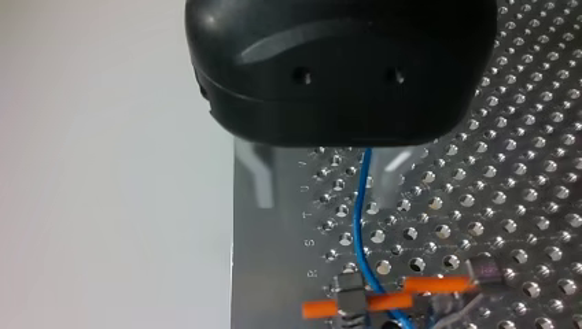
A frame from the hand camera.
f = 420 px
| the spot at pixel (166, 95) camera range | 343 mm. |
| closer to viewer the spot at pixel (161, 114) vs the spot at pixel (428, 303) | The spot at pixel (428, 303). |
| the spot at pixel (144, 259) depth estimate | 266 mm. |
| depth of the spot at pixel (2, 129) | 335 mm. |
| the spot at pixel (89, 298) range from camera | 256 mm. |
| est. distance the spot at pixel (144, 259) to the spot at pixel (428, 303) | 175 mm. |
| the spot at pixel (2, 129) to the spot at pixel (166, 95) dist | 133 mm. |
